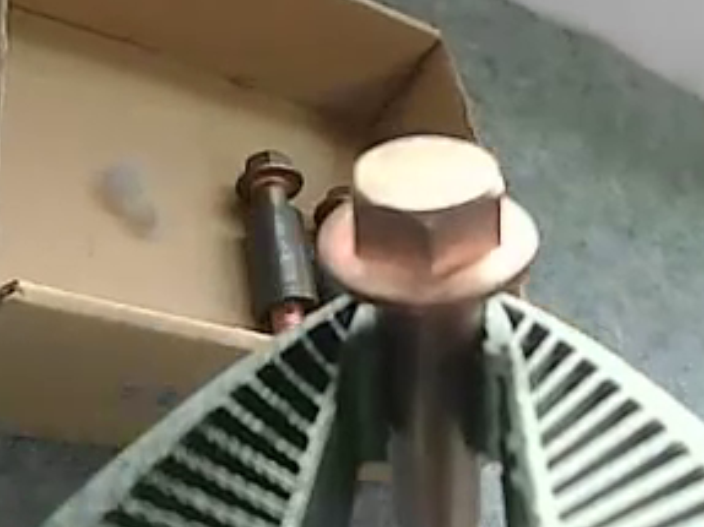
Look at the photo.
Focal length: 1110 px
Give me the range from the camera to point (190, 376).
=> Roughly 10.0 in from the viewpoint.
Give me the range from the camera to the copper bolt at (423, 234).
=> Roughly 4.0 in from the viewpoint.
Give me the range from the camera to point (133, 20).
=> Roughly 14.0 in from the viewpoint.
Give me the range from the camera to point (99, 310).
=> Roughly 9.0 in from the viewpoint.
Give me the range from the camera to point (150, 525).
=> Roughly 3.8 in from the viewpoint.
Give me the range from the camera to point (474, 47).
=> Roughly 19.9 in from the viewpoint.
